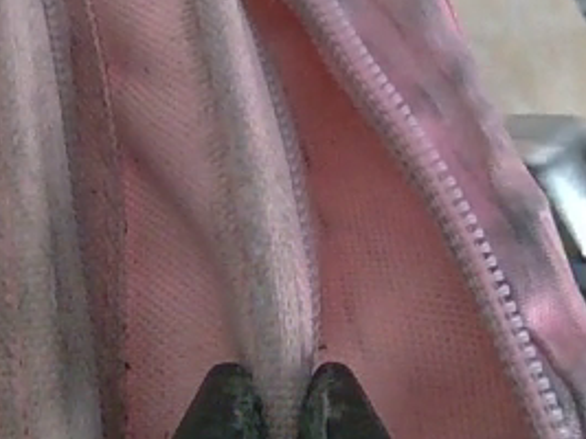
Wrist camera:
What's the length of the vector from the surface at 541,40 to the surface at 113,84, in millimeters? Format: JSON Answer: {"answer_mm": 588}
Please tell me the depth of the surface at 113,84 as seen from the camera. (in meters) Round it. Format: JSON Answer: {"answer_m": 0.12}
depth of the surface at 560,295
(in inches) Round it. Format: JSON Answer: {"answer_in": 4}
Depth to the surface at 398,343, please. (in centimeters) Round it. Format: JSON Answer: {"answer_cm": 12}
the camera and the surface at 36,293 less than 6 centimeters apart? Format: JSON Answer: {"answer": false}
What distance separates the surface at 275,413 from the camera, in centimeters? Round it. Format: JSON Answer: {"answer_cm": 9}
